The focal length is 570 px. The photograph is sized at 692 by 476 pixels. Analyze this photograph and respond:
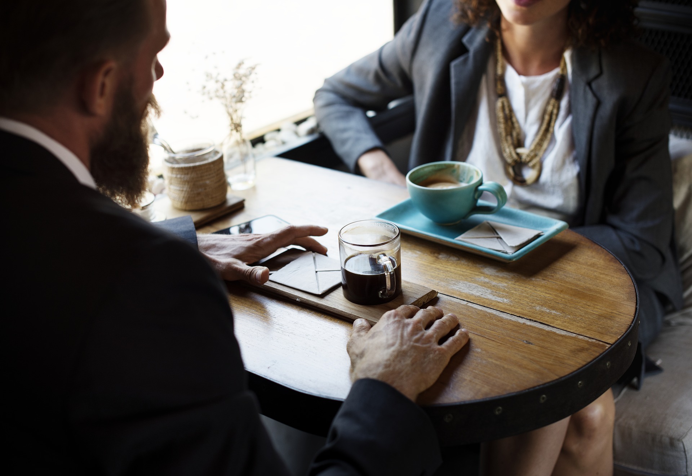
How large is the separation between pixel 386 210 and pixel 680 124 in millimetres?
1398

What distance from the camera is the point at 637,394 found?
1.42 metres

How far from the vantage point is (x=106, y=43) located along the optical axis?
2.16 feet

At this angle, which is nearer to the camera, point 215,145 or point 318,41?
point 215,145

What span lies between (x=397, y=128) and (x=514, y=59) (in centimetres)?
89

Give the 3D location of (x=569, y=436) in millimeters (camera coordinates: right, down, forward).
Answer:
(491, 438, 1242)

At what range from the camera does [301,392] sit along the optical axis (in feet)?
2.64

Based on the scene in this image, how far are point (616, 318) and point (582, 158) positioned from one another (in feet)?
2.66

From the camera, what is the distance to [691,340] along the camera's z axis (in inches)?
61.5

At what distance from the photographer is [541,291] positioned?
3.34 ft

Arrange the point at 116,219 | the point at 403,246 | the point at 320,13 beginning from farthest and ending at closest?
the point at 320,13 > the point at 403,246 > the point at 116,219

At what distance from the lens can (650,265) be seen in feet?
4.94

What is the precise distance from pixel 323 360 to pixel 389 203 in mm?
624

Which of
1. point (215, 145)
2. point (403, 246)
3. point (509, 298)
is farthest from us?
point (215, 145)

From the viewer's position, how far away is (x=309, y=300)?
3.29 ft

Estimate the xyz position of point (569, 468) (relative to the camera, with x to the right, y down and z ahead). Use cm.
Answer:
(50, 52, 127)

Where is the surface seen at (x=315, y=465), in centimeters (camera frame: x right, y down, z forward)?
(-4, 29, 72)

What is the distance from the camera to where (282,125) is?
242cm

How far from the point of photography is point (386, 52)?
78.9 inches

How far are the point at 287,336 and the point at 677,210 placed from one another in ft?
4.42

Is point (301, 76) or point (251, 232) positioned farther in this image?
point (301, 76)

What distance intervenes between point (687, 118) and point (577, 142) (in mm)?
719

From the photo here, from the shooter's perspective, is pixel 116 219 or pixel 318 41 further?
pixel 318 41
